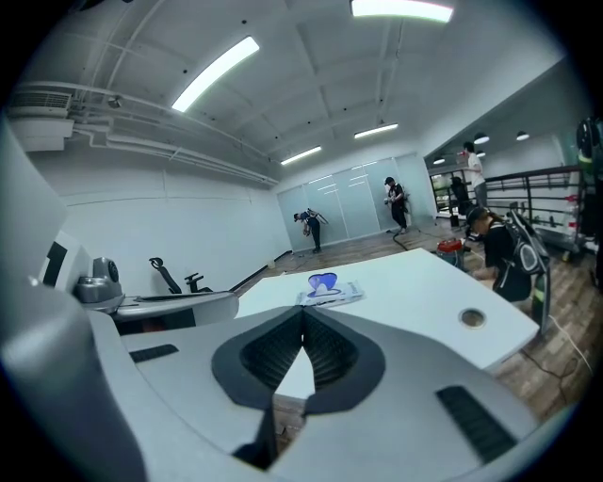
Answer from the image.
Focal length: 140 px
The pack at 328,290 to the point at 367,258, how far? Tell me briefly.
Estimated: 246 cm.
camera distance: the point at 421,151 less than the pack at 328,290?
Nope
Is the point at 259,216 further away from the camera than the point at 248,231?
Yep
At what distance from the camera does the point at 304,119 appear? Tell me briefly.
The camera is 316 cm from the point at 304,119.
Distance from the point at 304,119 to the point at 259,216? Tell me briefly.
Straight line: 308 cm.
